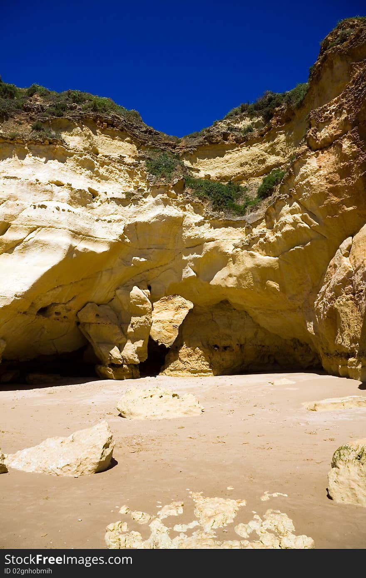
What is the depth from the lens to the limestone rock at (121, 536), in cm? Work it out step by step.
Edge pixels: (104, 538), (142, 538)
Real span parallel to the image plane: about 21.5 cm
Apparent span = 142 - 104 = 38 px
Focal length: about 370 px
Distance = focal length * real span / apparent span = 370 * 21.5 / 38 = 209.3 cm
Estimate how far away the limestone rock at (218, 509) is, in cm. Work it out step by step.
Edge pixels: (191, 496), (246, 504)
Real span parallel to the image plane: about 35.6 cm
Apparent span = sqrt((246 - 191)^2 + (504 - 496)^2) = 56 px
Distance = focal length * real span / apparent span = 370 * 35.6 / 56 = 235.2 cm
